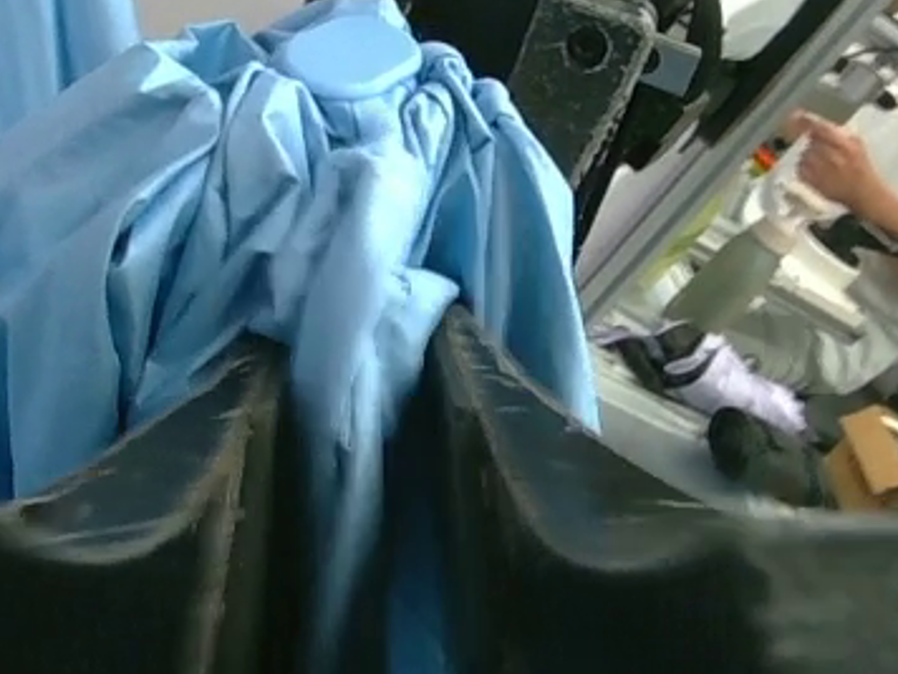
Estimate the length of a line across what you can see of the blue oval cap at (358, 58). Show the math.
Physical size ≈ 2.1 cm
Edge pixels: (276, 58), (419, 58)
Apparent size = 419 − 276 = 143 px
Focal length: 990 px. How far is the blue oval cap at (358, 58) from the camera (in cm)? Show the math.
Depth = focal length × physical size ÷ apparent size = 990 × 2.1 ÷ 143 = 14.5 cm
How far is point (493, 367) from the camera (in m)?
0.114
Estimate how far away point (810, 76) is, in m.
0.764
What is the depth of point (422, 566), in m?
0.118
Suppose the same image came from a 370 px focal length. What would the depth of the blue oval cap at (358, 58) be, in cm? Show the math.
Depth = focal length × physical size ÷ apparent size = 370 × 2.1 ÷ 143 = 5.4 cm
